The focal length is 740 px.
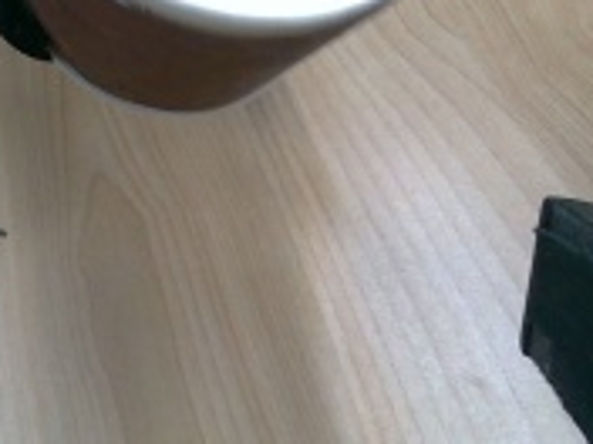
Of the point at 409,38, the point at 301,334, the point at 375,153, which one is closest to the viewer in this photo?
the point at 301,334

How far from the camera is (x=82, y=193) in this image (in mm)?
231

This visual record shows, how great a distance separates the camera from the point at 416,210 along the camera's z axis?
221 mm

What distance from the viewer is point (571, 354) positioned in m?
0.091

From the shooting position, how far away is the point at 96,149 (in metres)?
0.240

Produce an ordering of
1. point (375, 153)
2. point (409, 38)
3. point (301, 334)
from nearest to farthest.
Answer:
point (301, 334), point (375, 153), point (409, 38)

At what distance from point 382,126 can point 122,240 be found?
9.0 centimetres

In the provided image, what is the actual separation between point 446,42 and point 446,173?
2.14 inches

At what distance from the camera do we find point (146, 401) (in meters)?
0.195

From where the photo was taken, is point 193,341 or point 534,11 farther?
point 534,11

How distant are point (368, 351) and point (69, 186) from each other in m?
0.109

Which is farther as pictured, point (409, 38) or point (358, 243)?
point (409, 38)

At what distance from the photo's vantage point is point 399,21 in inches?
10.28

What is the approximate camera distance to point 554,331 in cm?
9.4

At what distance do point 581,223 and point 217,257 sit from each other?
0.139 m

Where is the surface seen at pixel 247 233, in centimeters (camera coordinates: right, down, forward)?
(-1.5, 0.3, 22.0)

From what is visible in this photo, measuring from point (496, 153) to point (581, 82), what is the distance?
0.128 ft

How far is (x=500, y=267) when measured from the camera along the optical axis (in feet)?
0.689

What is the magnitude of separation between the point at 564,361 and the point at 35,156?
0.195 m

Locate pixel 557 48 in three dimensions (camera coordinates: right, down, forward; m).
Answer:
(0.084, -0.057, 0.250)

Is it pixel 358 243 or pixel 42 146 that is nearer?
pixel 358 243

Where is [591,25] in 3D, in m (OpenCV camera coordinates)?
(0.096, -0.065, 0.254)

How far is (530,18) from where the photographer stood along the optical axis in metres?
0.257
